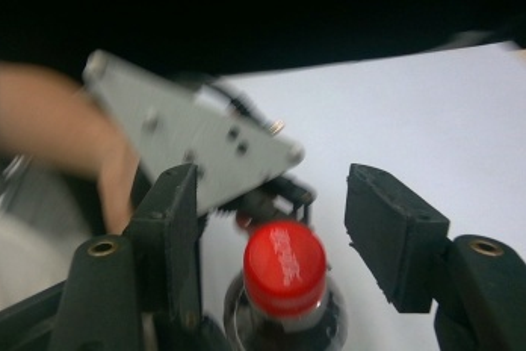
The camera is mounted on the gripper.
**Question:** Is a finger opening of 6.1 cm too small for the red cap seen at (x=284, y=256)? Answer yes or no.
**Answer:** No

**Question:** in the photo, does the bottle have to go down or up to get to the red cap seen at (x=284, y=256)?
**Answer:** Up

